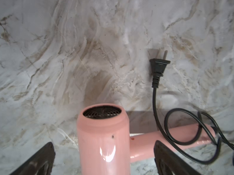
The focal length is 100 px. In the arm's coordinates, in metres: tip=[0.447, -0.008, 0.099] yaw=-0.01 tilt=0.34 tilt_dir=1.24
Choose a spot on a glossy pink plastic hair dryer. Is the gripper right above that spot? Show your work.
Glossy pink plastic hair dryer: at (102, 128)
Where the gripper would land: (102, 136)
Error right in the picture ~ -0.001 m
Error up in the picture ~ 0.008 m
Picture right, in the arm's axes = (cos(yaw), sin(yaw)) = (cos(-0.01), sin(-0.01)) = (1.000, -0.010)
Picture up, in the arm's axes = (-sin(yaw), cos(yaw)) = (0.010, 1.000)
Move = error right * picture right + error up * picture up = -0.001 * (1.000, -0.010) + 0.008 * (0.010, 1.000) = (-0.001, 0.008) m
Goal = tip + move = (0.447, -0.008) + (-0.001, 0.008) = (0.446, 0.000) m
Distance to move = sqrt((-0.001)**2 + 0.008**2) = 0.008 m
Lined up (within 0.02 m)? 0.008 < 0.02, so yes
